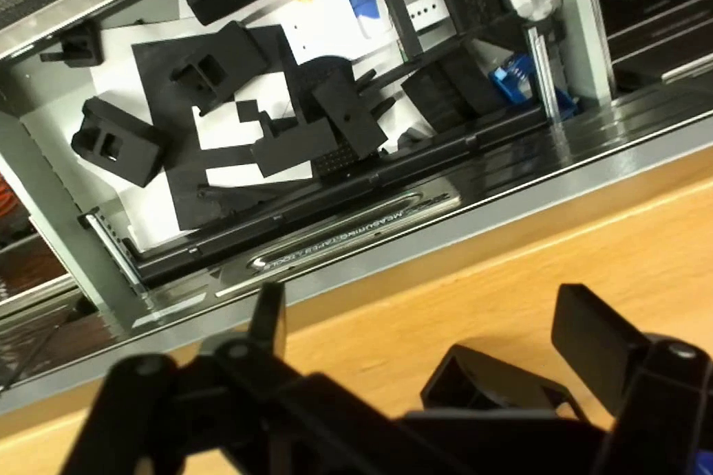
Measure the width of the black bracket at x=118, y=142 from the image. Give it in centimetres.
6 centimetres
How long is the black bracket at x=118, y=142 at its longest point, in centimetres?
8 centimetres
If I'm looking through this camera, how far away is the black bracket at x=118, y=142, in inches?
18 inches
